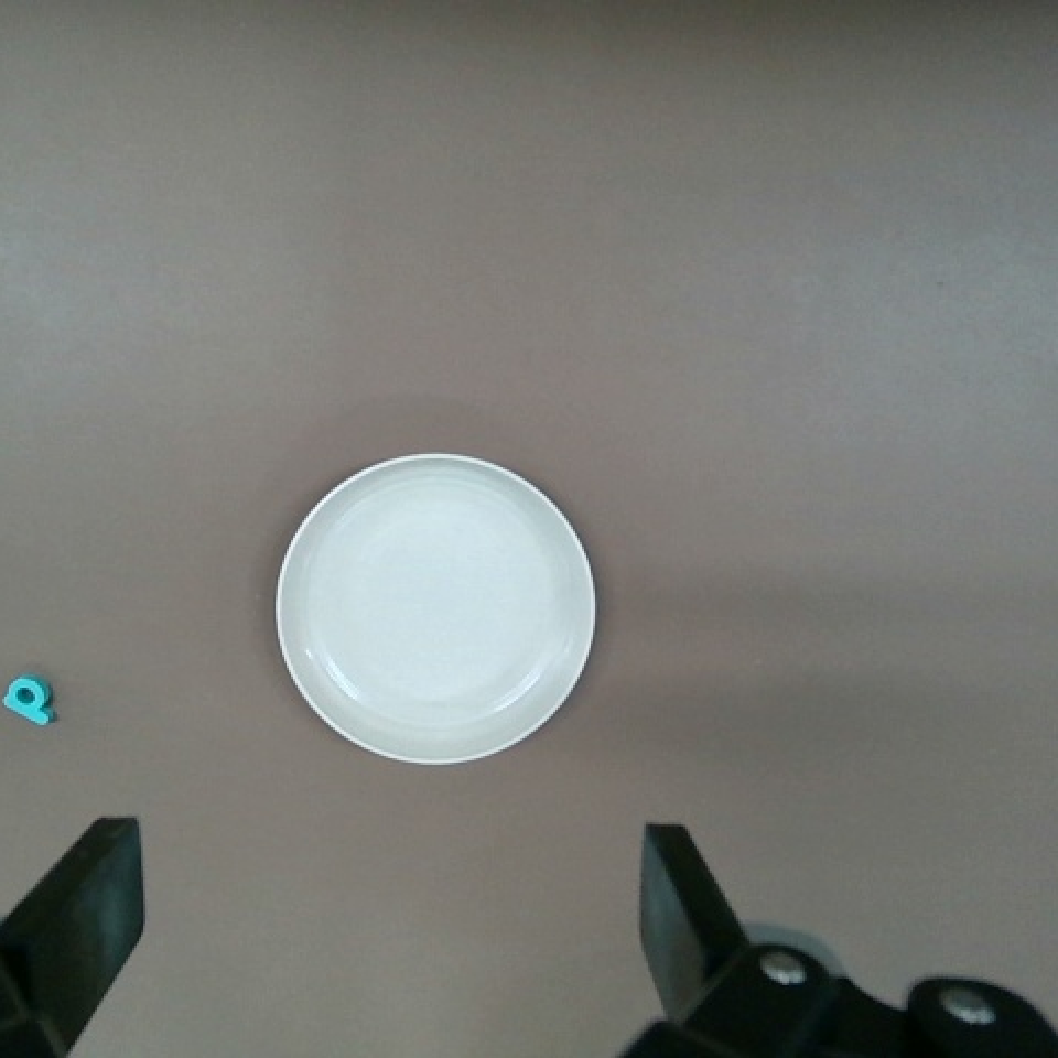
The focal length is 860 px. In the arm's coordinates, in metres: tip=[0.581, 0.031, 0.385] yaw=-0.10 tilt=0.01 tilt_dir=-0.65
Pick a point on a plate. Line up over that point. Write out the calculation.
Plate: at (437, 596)
Spot straight below the gripper: (425, 552)
Gap right in the image ≈ 0.008 m
Gap up in the image ≈ -0.028 m
Image right, in the arm's axes = (cos(yaw), sin(yaw)) = (cos(-0.10), sin(-0.10)) = (0.995, -0.100)
Image up, in the arm's axes = (-sin(yaw), cos(yaw)) = (0.100, 0.995)
Move = gap right · image right + gap up · image up = 0.008 · (0.995, -0.100) + (-0.028) · (0.100, 0.995) = (0.005, -0.029) m
Goal = tip + move = (0.581, 0.031) + (0.005, -0.029) = (0.586, 0.002) m
Length of the move = √(0.005² + (-0.029)²) = 0.029 m
Lined up before the move (within 0.02 m)? 0.029 ≥ 0.02, so no
